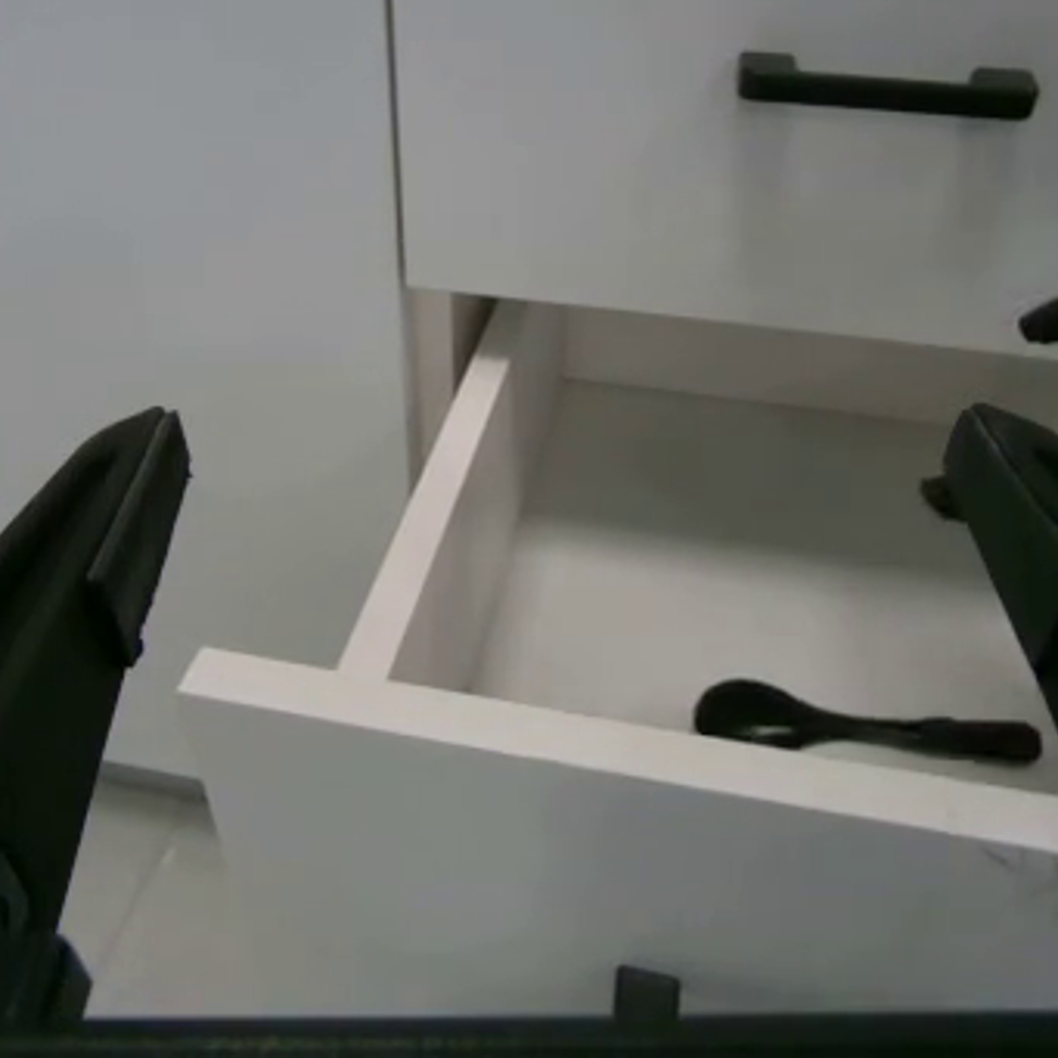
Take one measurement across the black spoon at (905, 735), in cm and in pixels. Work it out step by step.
Physical span ≈ 16.1 cm
Endpoints: (700, 703), (1037, 756)
Apparent span = √((1037 − 700)² + (756 − 703)²) = 341 px
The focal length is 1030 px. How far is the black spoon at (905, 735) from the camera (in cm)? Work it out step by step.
Depth = focal length × physical span ÷ apparent span = 1030 × 16.1 ÷ 341 = 48.6 cm
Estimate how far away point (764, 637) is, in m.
0.540
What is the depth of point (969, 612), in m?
0.551
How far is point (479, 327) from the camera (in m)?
0.507
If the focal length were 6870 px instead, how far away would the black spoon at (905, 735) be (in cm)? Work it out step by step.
Depth = focal length × physical span ÷ apparent span = 6870 × 16.1 ÷ 341 = 324.4 cm
